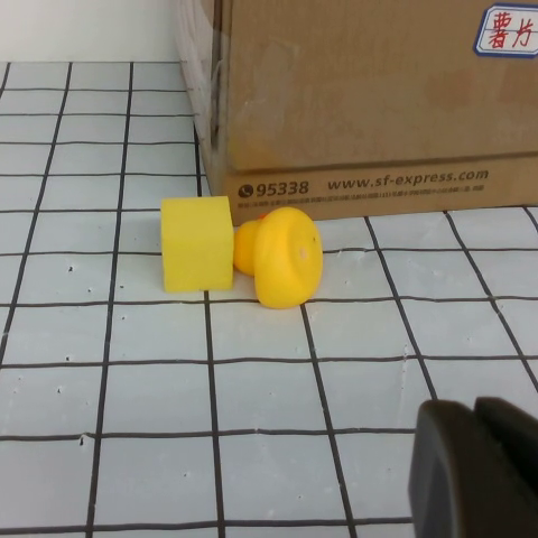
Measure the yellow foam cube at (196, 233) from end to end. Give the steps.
Real size ~ 4.7 cm
Edge pixels: (195, 197), (199, 289)
Apparent size = sqrt((199 - 195)**2 + (289 - 197)**2) = 92 px
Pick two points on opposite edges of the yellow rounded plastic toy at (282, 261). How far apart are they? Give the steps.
Real size ~ 4.6 cm
Edge pixels: (264, 217), (300, 304)
Apparent size = sqrt((300 - 264)**2 + (304 - 217)**2) = 94 px
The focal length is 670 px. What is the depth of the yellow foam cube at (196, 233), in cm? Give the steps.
Depth = focal length * real size / apparent size = 670 * 4.7 / 92 = 34.2 cm
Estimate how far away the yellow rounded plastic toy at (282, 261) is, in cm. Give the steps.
Depth = focal length * real size / apparent size = 670 * 4.6 / 94 = 32.8 cm
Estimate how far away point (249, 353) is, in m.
0.315
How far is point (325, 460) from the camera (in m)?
0.273
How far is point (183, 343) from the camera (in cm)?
32.0
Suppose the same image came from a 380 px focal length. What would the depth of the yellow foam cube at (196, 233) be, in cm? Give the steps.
Depth = focal length * real size / apparent size = 380 * 4.7 / 92 = 19.4 cm
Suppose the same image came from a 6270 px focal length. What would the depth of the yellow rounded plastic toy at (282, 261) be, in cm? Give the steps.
Depth = focal length * real size / apparent size = 6270 * 4.6 / 94 = 306.8 cm
